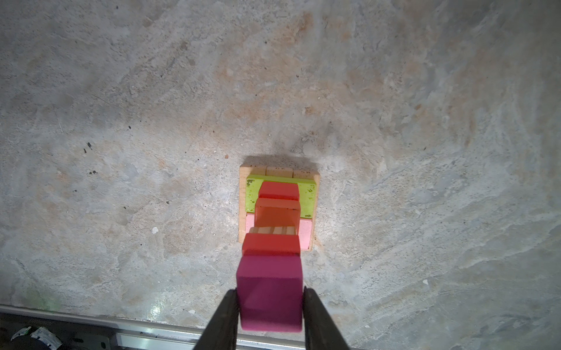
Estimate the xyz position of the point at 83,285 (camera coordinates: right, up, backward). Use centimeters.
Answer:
(-24.2, -11.7, -25.3)

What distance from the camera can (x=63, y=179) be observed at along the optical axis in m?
0.213

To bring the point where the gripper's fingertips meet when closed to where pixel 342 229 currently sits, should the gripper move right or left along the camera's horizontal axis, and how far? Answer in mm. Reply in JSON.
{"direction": "right", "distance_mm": 76}

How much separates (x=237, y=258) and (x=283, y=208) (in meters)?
0.127

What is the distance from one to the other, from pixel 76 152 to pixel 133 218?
8.4 cm

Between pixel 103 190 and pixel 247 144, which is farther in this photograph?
pixel 103 190

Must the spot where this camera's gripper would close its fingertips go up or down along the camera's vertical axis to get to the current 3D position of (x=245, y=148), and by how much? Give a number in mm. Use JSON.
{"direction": "up", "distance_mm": 87}

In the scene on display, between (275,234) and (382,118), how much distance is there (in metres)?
0.142

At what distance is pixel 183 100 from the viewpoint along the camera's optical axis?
0.600 ft

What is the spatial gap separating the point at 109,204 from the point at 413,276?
0.344 m

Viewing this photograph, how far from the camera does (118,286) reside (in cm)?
24.9

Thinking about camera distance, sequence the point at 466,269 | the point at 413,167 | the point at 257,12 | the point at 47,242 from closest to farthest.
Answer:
the point at 257,12
the point at 413,167
the point at 466,269
the point at 47,242

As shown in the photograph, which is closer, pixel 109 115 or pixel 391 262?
pixel 109 115

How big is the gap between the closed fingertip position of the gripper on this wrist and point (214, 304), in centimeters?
18.5

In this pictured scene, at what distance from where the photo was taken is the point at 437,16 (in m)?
0.153

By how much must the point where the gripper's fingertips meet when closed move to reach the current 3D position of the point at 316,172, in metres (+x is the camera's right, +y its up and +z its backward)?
(0.044, 0.064, -0.089)

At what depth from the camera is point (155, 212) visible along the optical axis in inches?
8.53

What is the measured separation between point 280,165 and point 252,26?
112 millimetres

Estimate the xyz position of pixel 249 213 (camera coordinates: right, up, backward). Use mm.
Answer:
(-19, -21, -177)

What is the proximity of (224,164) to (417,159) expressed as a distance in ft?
0.601

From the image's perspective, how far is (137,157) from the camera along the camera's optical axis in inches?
7.92

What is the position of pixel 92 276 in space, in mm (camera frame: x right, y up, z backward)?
(-225, -102, -247)

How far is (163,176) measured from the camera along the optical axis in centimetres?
20.5

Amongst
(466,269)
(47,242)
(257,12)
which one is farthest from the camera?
(47,242)

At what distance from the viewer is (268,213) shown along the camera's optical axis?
0.126 m

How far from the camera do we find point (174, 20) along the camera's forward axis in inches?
6.53
